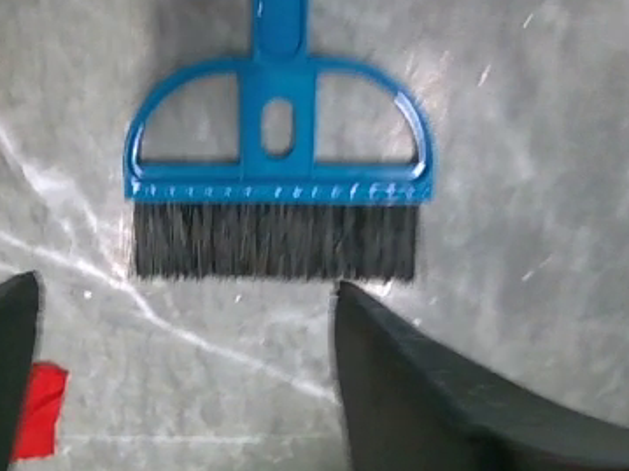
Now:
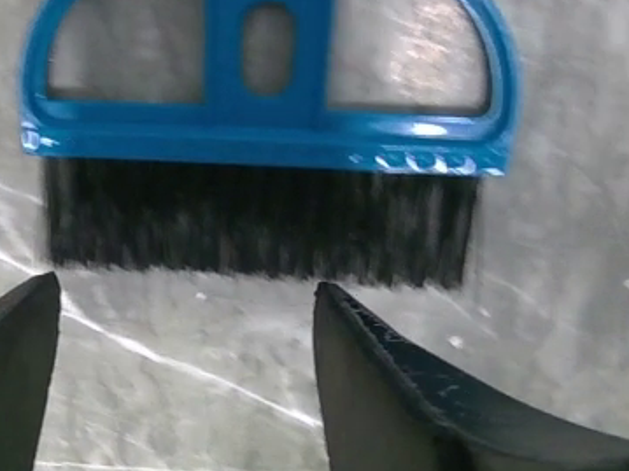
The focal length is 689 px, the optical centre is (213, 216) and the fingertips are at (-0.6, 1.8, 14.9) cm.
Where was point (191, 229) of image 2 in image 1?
[233, 248]
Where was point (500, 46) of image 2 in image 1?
[419, 122]
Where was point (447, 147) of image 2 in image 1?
[394, 186]
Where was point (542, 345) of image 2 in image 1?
[475, 324]
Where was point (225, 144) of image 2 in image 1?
[253, 188]
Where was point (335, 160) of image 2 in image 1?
[324, 197]
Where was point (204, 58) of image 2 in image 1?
[238, 135]
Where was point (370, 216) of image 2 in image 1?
[349, 234]
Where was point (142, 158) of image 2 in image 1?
[201, 200]
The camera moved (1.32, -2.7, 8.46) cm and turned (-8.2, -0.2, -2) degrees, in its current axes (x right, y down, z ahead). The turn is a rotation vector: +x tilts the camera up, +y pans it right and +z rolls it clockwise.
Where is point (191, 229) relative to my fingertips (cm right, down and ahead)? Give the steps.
Match in image 1: (233, 248)
Lens distortion: small
Without the rotation = (233, 248) rotated by (8.2, 0.2, 2) degrees = (236, 150)
Shift in y = 150 − 229 = -79 px
Pixels from centre = 150 − 216 = -66 px
Depth = (focal length × move down − pixels from centre × move ahead) ÷ shift = (689 × (-2.7) − (-66) × 8.46) ÷ (-79) = (-1860.3 − (-558.36)) ÷ (-79) = -1301.94 ÷ (-79) = 16.5 cm
Right of the camera = (x − centre x) × depth ÷ focal length = (191 − 213) × 16.5 ÷ 689 = -0.5 cm
Down from the camera = (y − centre y) × depth ÷ focal length = (229 − 216) × 16.5 ÷ 689 = 0.3 cm
Offset = (right, down, depth) − fingertips = (-0.5, 0.3, 16.5) − (-0.6, 1.8, 14.9) = (0.1, -1.5, 1.6) cm
Between the fingers? no
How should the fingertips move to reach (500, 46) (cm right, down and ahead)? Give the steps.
Match in image 1: (419, 122)
Lens distortion: small
Without the rotation = (419, 122) rotated by (8.2, 0.2, 2) degrees = (433, 26)
Shift in x = 433 − 500 = -67 px
Pixels from centre = 433 − 213 = 220 px
Depth = (focal length × move right − pixels from centre × move ahead) ÷ shift = (689 × 1.32 − 220 × 8.46) ÷ (-67) = (909.48 − 1861.2) ÷ (-67) = -951.72 ÷ (-67) = 14.2 cm
Right of the camera = (x − centre x) × depth ÷ focal length = (500 − 213) × 14.2 ÷ 689 = 5.9 cm
Down from the camera = (y − centre y) × depth ÷ focal length = (46 − 216) × 14.2 ÷ 689 = -3.5 cm
Offset = (right, down, depth) − fingertips = (5.9, -3.5, 14.2) − (-0.6, 1.8, 14.9) = (6.5, -5.3, -0.7) cm
Between the fingers? no
